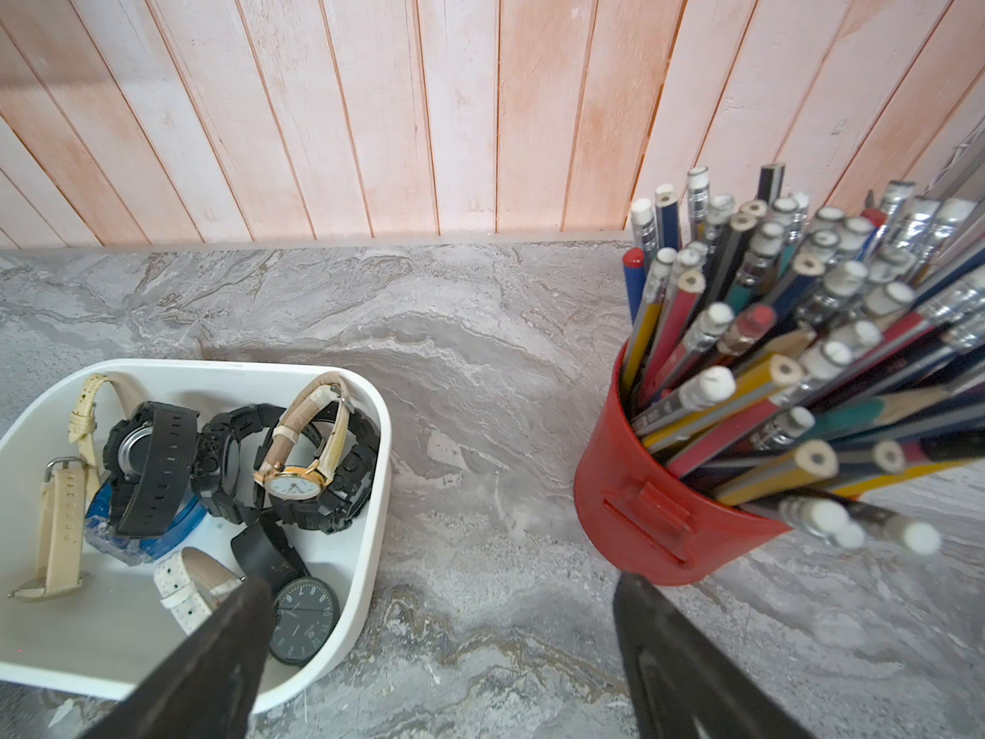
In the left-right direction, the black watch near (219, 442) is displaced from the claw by 146 millimetres left.
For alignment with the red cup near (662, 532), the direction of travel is right.
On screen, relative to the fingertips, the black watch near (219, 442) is higher.
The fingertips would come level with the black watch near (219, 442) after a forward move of 150 millimetres.
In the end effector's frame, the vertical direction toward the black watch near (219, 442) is down.
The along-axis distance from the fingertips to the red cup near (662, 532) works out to 71 millimetres.
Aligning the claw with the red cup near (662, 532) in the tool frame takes 94 millimetres right and 56 millimetres down.
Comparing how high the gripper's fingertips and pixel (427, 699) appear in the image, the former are higher.
